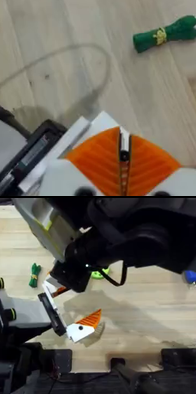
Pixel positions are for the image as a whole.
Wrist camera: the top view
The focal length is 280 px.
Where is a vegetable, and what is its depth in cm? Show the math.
Pixel: (167, 33)
Edge pixels: (132, 41), (195, 26)
Apparent size = √((195 − 132)² + (41 − 26)²) = 65 px
Physical size ≈ 9.4 cm
Distance from the camera = focal length × physical size / apparent size = 280 × 9.4 / 65 = 40.5 cm
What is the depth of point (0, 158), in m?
0.20
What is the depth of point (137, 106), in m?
0.42
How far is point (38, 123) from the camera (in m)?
0.42
